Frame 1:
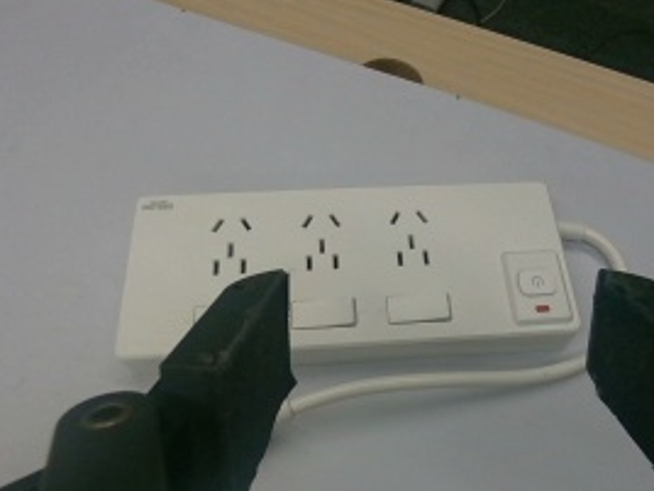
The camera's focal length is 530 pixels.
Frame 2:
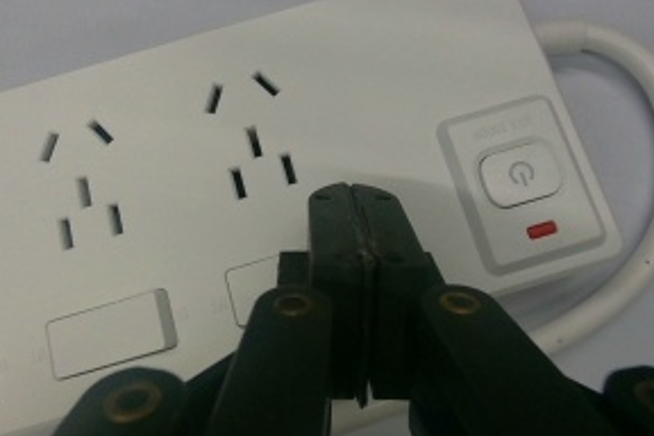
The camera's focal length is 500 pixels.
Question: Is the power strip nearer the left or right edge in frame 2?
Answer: Left.

